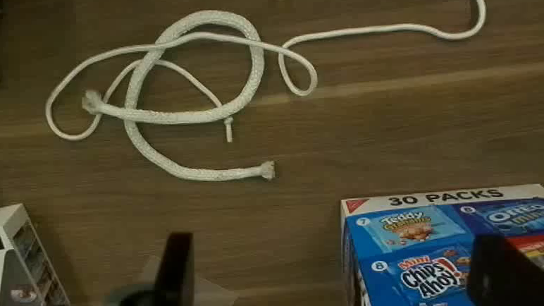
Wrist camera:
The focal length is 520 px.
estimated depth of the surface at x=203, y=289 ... 708 millimetres.
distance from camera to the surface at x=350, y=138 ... 618 millimetres.
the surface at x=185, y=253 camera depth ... 139 millimetres.
